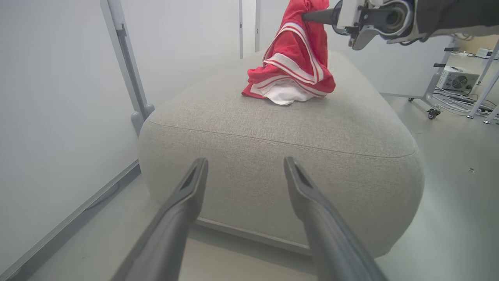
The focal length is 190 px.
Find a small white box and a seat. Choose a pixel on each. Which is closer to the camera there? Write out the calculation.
Small white box: pixel (458, 79), depth ≈ 130.1 cm
Seat: pixel (273, 128), depth ≈ 32.6 cm
Comparison: 32.6 < 130.1
Answer: seat
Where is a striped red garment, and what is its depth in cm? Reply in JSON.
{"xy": [292, 66], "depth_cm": 34.5}
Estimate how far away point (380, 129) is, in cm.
31.5
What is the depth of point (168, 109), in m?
0.403
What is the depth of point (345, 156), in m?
0.292
